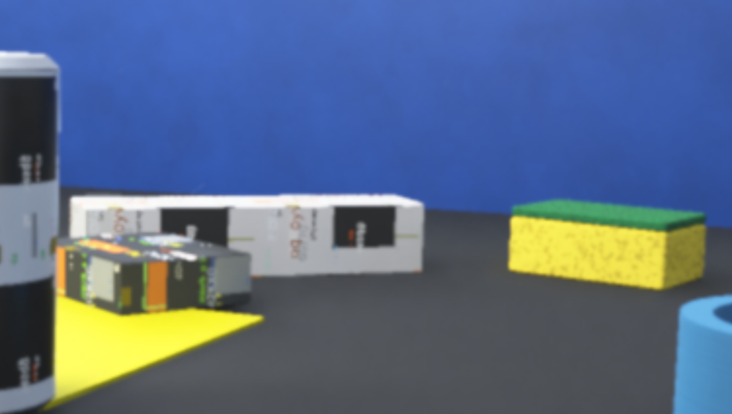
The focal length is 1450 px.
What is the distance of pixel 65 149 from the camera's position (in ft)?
4.14

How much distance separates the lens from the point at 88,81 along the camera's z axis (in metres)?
1.25

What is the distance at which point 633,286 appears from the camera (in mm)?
819

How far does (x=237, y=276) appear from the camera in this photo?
710 millimetres

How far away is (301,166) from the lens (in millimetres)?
1209

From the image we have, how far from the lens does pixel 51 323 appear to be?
1.625 feet

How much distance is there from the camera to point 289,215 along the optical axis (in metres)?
0.81

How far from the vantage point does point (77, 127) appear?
1257 mm

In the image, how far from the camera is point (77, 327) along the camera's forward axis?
2.118 ft
